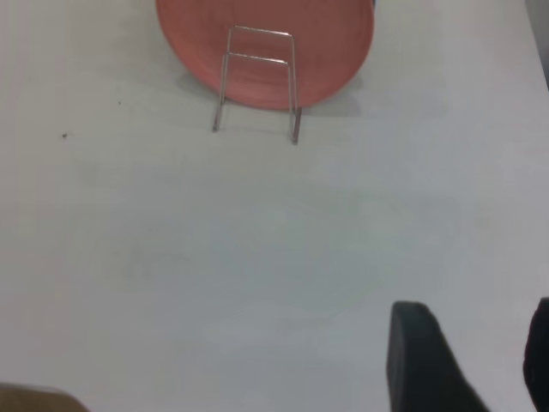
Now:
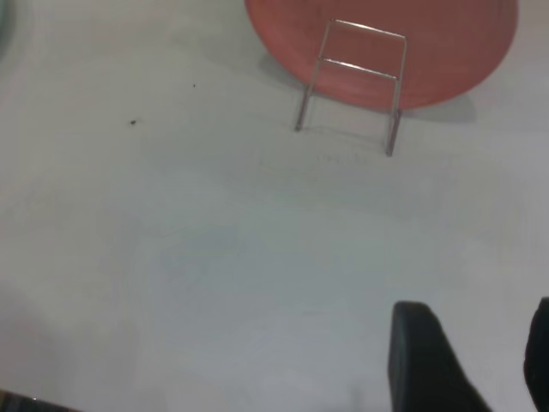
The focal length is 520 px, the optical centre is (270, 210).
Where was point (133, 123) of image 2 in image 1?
[64, 136]
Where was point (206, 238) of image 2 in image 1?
[139, 224]
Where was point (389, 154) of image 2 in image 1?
[295, 144]
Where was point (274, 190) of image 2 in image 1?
[198, 180]
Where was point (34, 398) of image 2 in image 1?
out of view
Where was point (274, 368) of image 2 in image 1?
[212, 325]
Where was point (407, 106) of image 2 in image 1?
[304, 103]
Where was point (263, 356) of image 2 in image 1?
[201, 316]
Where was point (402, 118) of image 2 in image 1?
[302, 116]
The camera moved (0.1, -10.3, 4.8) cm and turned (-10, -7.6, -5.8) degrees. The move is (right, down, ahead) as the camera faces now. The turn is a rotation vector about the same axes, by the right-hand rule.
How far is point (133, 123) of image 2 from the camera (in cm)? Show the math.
Match in image 1: (64, 136)
Lens distortion: small
With the camera's turn undone = (64, 136) rotated by (10, 7.6, 5.8) degrees = (146, 28)
Disparity in y = 28 - 123 = -95 px
Pixels from centre = 28 - 210 = -182 px
Depth = (focal length × move down - pixels from centre × move ahead) / disparity = (520 × (-10.3) - (-182) × 4.8) / (-95) = (-5356 - (-873.6)) / (-95) = -4482.4 / (-95) = 47.2 cm
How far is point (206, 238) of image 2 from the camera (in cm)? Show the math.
Match in image 1: (139, 224)
Lens distortion: small
With the camera's turn undone = (139, 224) rotated by (10, 7.6, 5.8) degrees = (213, 124)
Disparity in y = 124 - 238 = -114 px
Pixels from centre = 124 - 210 = -86 px
Depth = (focal length × move down - pixels from centre × move ahead) / disparity = (520 × (-10.3) - (-86) × 4.8) / (-114) = (-5356 - (-412.8)) / (-114) = -4943.2 / (-114) = 43.4 cm
